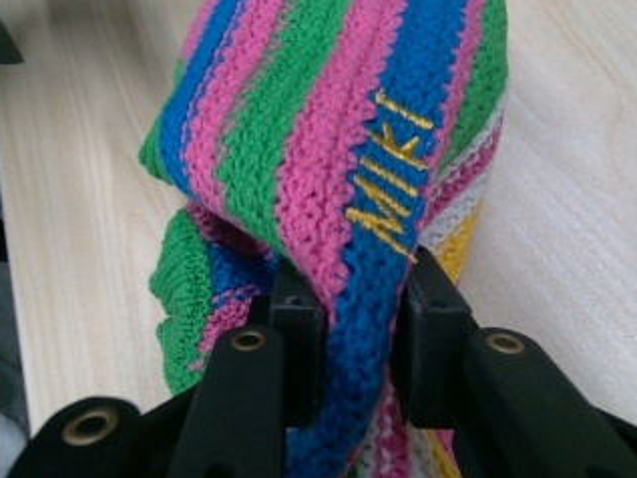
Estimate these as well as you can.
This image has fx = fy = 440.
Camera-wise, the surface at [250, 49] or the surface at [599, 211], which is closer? The surface at [250, 49]
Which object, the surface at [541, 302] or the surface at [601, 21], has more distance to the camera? The surface at [601, 21]
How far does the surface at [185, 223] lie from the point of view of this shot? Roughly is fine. 13 centimetres
